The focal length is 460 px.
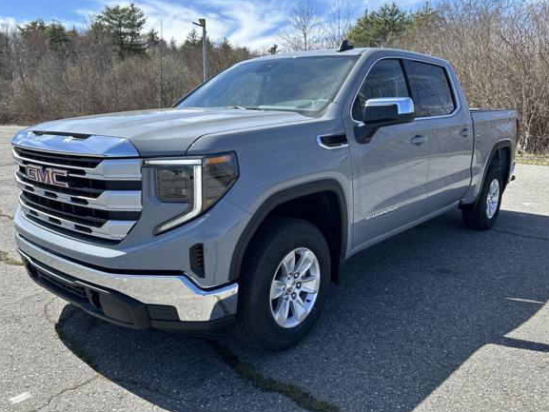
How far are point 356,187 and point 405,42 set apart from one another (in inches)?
707

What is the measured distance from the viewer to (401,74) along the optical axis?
4.13 meters

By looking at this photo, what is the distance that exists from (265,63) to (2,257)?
3337mm

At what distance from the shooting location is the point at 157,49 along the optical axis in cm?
4523

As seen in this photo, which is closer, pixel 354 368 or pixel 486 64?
pixel 354 368

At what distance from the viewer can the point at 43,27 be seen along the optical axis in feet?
217

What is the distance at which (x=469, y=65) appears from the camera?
14323 mm

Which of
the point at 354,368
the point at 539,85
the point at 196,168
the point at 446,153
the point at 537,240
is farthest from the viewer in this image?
the point at 539,85

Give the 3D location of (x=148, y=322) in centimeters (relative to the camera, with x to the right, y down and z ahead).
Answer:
(-66, 61, 242)

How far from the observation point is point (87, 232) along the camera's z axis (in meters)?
2.57

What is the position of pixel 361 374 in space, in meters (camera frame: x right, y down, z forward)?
(0.52, 1.02, 2.76)

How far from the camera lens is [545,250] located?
16.7ft

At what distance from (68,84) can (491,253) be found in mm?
36696

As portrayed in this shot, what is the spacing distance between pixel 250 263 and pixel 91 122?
1305mm

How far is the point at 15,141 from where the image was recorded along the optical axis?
305 cm

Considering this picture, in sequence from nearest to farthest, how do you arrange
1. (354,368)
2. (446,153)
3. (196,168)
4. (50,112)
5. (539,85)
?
(196,168) → (354,368) → (446,153) → (539,85) → (50,112)

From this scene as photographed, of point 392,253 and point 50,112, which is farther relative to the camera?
point 50,112

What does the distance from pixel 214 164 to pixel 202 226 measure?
32cm

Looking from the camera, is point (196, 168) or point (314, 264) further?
point (314, 264)

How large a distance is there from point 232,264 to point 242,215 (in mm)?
269

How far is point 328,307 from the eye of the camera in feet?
12.0

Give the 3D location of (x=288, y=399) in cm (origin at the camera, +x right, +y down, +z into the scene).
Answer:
(8, 107, 253)

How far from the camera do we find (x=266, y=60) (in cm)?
424
